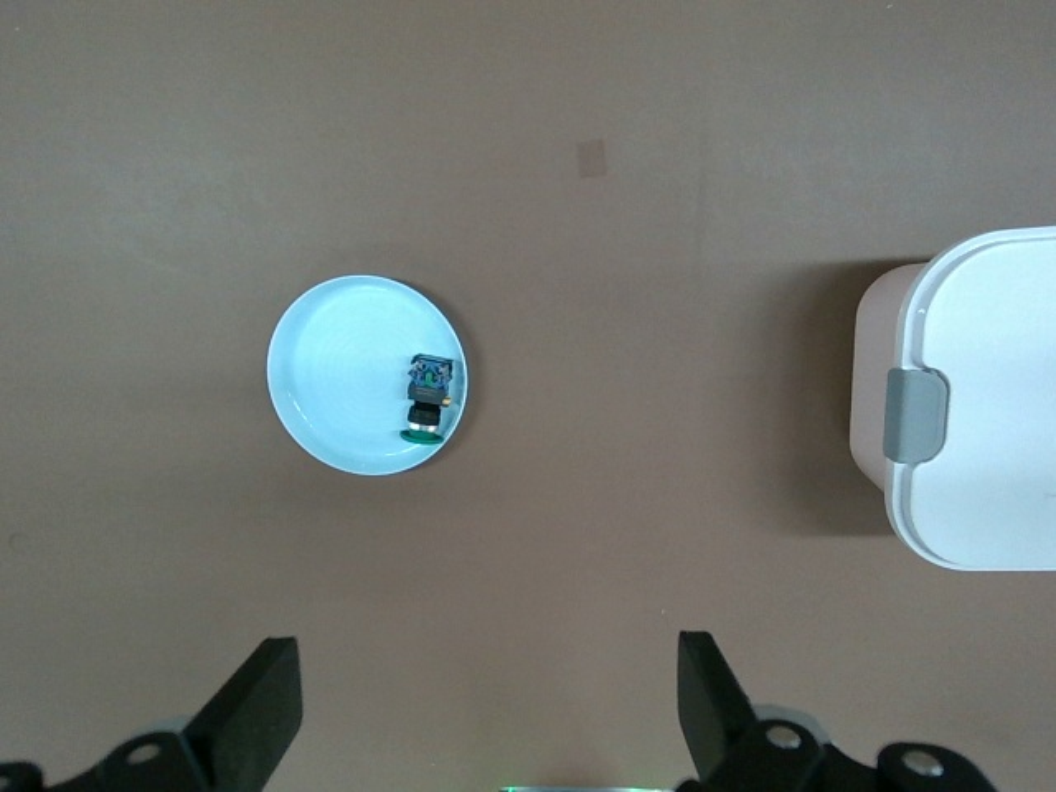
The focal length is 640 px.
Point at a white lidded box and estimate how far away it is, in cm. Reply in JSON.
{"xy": [990, 414], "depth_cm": 44.1}
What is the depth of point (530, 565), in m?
0.631
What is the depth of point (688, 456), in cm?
60.0
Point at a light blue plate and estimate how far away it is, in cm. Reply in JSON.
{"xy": [340, 390], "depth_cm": 60.3}
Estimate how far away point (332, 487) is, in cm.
62.5
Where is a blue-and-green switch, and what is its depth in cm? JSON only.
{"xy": [429, 396], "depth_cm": 57.1}
